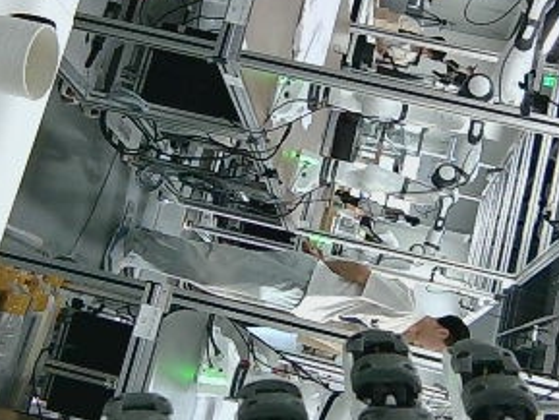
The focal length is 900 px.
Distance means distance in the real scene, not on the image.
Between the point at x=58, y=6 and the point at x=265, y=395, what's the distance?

The distance is about 101.2 centimeters.

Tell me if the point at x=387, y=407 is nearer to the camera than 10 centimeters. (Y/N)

N

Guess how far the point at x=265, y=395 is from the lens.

Close to 29.9 centimeters.

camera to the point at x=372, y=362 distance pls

About 26.8 centimeters from the camera.

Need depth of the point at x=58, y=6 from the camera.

Maybe 120.8 centimeters.

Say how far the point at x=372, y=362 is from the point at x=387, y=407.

Estimated: 1.8 centimeters.

